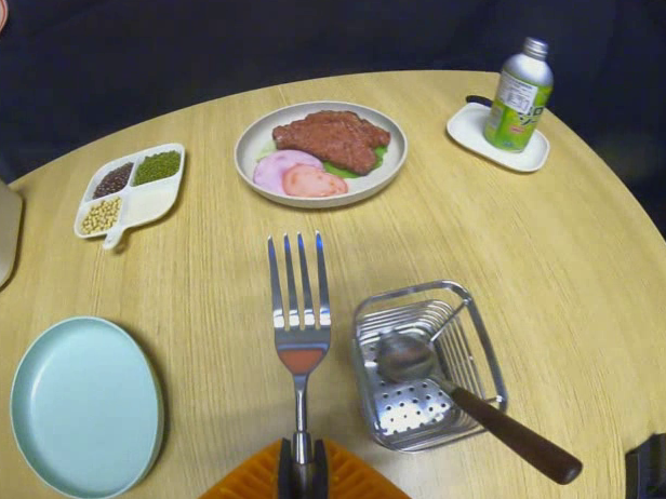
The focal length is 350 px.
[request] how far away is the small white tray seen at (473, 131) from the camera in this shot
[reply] about 43.2 cm
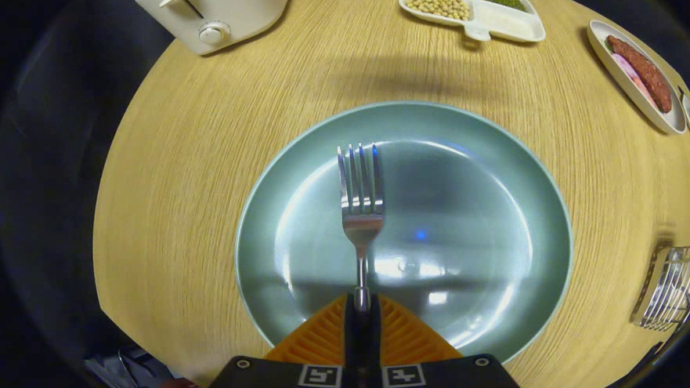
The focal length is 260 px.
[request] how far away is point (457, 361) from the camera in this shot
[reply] about 6.1 cm
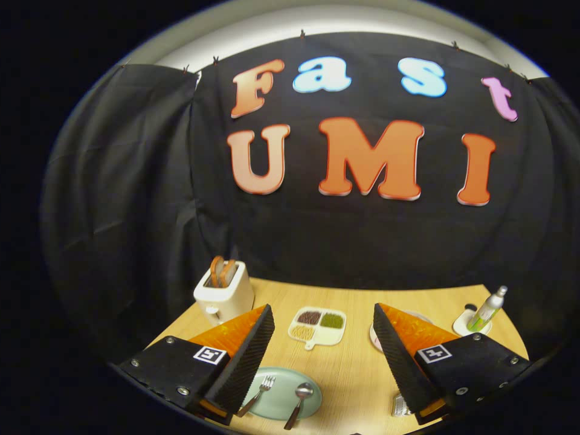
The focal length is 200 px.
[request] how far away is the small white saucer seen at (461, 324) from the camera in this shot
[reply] about 33.3 cm
